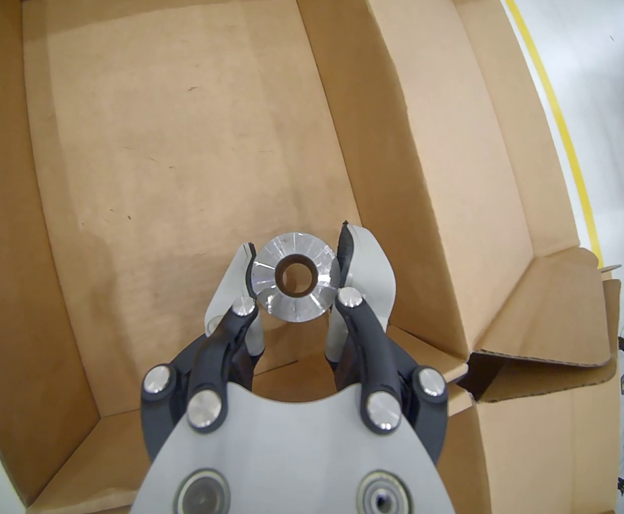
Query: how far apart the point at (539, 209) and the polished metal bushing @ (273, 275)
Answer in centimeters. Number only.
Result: 29.3
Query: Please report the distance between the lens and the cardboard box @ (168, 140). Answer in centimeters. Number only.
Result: 15.1
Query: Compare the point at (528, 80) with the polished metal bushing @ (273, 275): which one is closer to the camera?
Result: polished metal bushing @ (273, 275)
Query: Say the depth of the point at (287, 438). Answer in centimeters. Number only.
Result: 5.4
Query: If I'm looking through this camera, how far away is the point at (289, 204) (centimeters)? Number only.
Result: 16.8
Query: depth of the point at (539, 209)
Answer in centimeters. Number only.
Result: 23.9
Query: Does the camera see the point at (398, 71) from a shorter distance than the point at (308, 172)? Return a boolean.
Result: True
